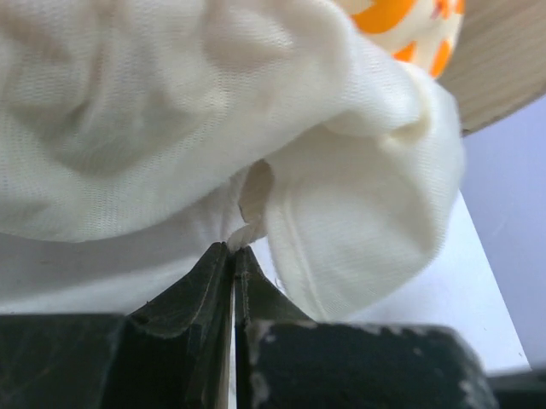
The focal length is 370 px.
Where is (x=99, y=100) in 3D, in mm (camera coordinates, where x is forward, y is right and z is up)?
(66, -32, 19)

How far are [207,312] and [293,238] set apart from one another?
0.110ft

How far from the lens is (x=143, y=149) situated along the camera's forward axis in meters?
0.08

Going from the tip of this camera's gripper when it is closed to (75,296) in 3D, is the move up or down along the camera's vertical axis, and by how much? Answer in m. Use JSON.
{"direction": "down", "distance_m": 0.021}

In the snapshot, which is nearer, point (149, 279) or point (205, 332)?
point (205, 332)

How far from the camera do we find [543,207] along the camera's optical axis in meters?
0.47

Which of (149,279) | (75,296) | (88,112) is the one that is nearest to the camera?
(88,112)

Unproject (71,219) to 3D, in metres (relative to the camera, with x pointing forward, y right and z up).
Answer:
(0.078, -0.045, -0.003)

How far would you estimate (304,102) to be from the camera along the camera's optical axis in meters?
0.07

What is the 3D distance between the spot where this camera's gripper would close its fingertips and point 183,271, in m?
0.06

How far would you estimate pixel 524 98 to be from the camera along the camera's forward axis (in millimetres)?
110

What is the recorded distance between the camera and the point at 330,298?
10.4cm

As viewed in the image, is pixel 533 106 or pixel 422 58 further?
pixel 533 106

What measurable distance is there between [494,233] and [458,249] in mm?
133

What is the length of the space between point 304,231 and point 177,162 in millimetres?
39

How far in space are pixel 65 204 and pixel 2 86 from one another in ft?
0.09

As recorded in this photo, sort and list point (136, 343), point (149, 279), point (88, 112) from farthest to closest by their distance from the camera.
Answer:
point (149, 279) → point (88, 112) → point (136, 343)

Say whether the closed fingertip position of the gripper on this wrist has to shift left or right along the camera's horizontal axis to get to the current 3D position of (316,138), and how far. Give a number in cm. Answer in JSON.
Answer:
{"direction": "right", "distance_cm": 2.7}

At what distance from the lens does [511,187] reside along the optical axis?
490mm

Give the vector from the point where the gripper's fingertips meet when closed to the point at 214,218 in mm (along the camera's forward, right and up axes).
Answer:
(66, -18, 11)

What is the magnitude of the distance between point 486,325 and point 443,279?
0.08 metres

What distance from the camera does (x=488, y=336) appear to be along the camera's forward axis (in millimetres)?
394

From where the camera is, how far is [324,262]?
3.99 inches

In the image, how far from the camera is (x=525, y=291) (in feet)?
1.61

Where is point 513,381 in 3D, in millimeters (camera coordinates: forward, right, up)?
(137, 86, -63)

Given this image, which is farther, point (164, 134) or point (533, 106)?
point (533, 106)

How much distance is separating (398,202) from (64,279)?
14.0cm
